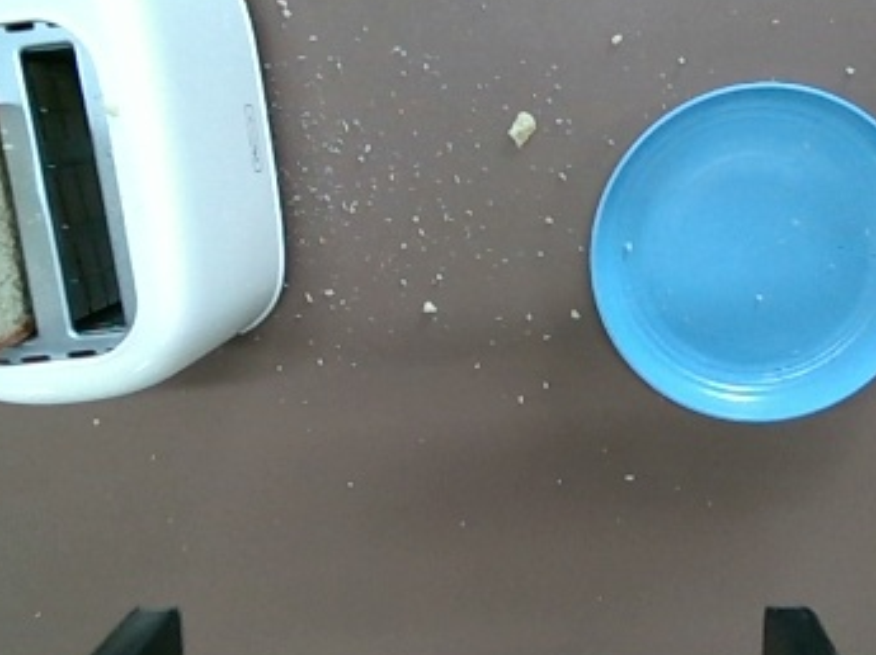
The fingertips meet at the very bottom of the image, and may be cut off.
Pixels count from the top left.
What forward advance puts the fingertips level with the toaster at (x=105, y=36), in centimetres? 26.7
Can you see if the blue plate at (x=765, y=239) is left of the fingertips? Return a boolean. False
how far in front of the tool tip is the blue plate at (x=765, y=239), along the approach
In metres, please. 0.419
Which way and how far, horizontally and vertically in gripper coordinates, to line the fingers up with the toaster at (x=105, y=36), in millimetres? 176 left / 134 up
